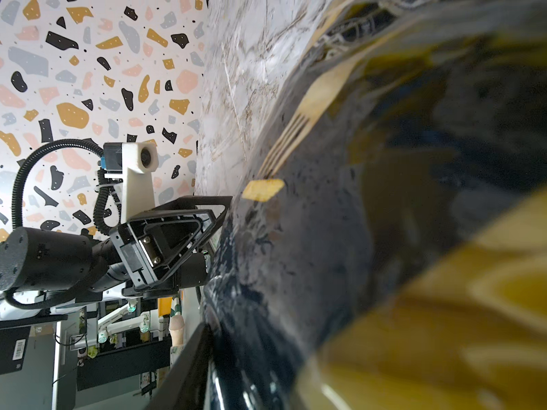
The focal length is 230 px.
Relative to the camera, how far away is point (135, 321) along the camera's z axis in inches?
47.47

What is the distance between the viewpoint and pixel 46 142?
514mm

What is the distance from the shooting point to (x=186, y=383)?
2.37 inches

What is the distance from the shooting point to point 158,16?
21.37 inches

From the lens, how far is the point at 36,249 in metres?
0.197

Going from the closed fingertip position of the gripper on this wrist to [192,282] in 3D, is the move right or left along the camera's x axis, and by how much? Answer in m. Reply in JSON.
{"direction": "left", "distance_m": 0.146}

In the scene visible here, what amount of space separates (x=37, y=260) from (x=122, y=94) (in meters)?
0.508

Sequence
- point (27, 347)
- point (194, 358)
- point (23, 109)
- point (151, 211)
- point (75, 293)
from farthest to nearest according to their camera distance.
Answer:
point (27, 347)
point (23, 109)
point (75, 293)
point (151, 211)
point (194, 358)

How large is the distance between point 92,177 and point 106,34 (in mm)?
331

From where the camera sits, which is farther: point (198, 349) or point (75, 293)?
point (75, 293)

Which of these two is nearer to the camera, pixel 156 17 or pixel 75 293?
pixel 75 293

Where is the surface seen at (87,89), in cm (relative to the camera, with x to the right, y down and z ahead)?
(-45.7, -26.7, 52.2)

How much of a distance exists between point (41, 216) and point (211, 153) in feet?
1.635

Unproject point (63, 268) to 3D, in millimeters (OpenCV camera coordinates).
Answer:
(-214, 61, 216)

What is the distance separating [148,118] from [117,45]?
0.543 ft

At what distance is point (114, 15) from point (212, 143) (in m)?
0.381

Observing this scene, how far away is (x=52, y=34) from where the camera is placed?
46.5 cm

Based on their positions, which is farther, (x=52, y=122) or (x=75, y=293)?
(x=52, y=122)

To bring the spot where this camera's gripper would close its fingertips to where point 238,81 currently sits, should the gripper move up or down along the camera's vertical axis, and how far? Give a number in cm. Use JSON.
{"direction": "up", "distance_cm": 23.1}

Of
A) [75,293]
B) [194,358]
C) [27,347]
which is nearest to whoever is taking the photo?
[194,358]

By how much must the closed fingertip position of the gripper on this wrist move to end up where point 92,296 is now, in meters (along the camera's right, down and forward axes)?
(-0.228, 0.063, 0.188)

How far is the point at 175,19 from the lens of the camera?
0.561 m

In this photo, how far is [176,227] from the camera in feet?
0.754

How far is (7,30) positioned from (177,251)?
64.3cm

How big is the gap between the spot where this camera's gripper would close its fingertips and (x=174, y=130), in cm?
66.1

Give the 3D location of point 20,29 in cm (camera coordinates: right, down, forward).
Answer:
(-54.2, -35.2, 44.1)

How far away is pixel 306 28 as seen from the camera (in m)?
0.212
